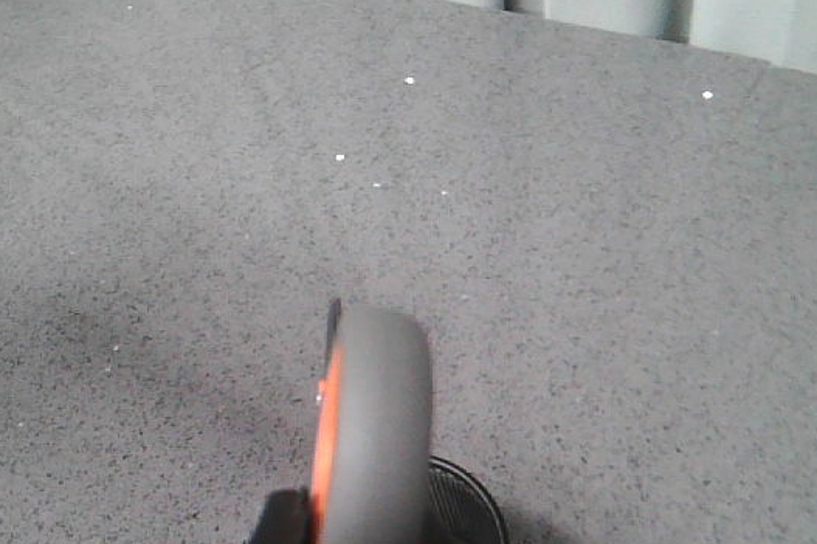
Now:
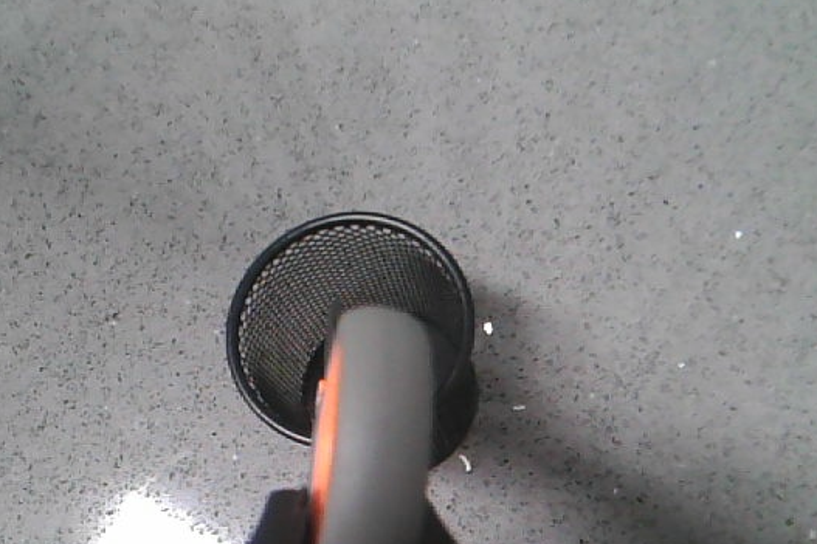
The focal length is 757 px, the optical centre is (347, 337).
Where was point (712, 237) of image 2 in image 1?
[719, 485]
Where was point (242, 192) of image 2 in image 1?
[312, 413]
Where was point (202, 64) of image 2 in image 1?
[285, 303]
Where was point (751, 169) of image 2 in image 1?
[751, 427]
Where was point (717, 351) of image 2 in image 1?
out of view
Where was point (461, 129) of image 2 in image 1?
[500, 372]
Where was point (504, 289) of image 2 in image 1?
[537, 516]
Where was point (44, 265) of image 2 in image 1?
[138, 466]
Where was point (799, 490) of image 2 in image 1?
out of view
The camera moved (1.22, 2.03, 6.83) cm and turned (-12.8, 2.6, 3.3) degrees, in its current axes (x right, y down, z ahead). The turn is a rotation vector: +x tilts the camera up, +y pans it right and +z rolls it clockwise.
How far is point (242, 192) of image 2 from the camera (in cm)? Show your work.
Match in image 1: (312, 413)
Lens distortion: small
With the camera's turn undone = (312, 413) rotated by (12.8, -2.6, -3.3) degrees = (277, 246)
Parallax in y = 246 − 192 = 54 px
Pixels from centre = 246 − 337 = -91 px
Depth = (focal length × move down − pixels from centre × move ahead) / parallax = (757 × 2.03 − (-91) × 6.83) / 54 = (1536.71 − (-621.53)) / 54 = 2158.24 / 54 = 40.0 cm
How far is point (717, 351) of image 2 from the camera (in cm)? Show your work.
Match in image 1: out of view, so can't triangulate
Depth by eye ≈ 33.3 cm
